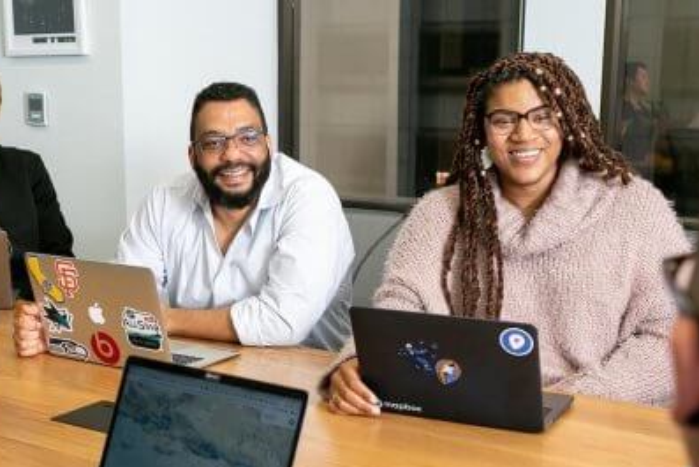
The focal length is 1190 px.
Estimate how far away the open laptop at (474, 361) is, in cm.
203.5
